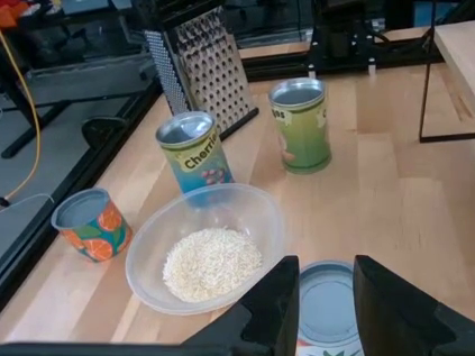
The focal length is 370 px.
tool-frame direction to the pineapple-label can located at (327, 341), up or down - down
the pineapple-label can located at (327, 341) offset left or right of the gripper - 12 millimeters right
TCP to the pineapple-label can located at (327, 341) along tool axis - 86 millimeters
